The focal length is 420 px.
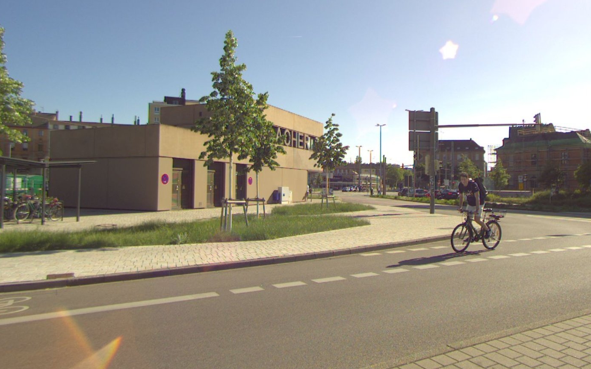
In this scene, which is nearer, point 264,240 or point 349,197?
point 264,240

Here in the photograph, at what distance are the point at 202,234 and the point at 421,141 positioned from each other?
17.7 metres

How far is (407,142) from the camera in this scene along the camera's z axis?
1002 inches

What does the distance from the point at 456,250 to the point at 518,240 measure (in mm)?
2540

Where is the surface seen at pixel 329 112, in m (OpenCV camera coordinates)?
(2.14, -4.31, 25.75)

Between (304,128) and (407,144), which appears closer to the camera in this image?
(407,144)

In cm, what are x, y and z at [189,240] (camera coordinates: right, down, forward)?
(-266, 136, 1081)

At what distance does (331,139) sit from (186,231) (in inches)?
604

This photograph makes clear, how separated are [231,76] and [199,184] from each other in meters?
14.0

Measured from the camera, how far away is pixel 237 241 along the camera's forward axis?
1064cm

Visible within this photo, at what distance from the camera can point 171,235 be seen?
11203 mm

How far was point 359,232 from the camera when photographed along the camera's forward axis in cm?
1215

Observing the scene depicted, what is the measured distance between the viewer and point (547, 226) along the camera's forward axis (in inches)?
583

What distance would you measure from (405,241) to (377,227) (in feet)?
9.04

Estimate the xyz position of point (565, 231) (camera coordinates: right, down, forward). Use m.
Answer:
(8.53, 1.42, 12.94)

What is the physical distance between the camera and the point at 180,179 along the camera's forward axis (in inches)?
983

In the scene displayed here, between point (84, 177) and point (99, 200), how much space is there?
190cm

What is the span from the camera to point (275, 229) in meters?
12.4

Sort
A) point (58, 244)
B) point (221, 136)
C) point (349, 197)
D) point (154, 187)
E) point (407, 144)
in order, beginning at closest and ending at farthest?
point (58, 244) → point (221, 136) → point (154, 187) → point (407, 144) → point (349, 197)

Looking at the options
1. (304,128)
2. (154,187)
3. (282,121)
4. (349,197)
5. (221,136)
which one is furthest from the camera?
(304,128)

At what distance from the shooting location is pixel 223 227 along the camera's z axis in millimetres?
12182

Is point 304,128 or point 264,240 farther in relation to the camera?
point 304,128

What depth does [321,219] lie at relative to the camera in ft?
50.1
